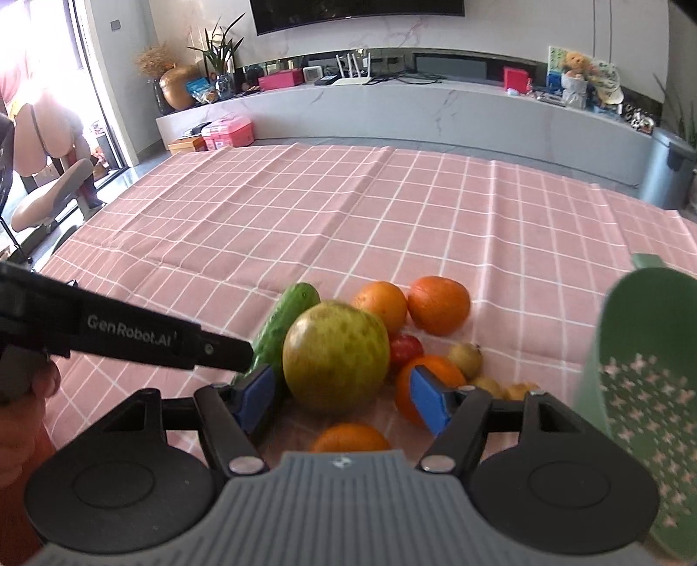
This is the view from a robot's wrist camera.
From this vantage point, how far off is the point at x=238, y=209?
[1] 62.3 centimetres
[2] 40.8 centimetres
2
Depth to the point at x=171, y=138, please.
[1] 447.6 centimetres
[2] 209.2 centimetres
2
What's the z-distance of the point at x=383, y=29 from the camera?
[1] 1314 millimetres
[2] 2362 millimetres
1
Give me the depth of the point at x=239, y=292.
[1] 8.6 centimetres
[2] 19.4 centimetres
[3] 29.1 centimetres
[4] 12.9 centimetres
3
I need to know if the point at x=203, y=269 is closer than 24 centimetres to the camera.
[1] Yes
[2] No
2
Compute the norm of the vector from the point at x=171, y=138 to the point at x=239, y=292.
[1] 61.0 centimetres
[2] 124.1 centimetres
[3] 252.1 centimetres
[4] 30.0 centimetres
3
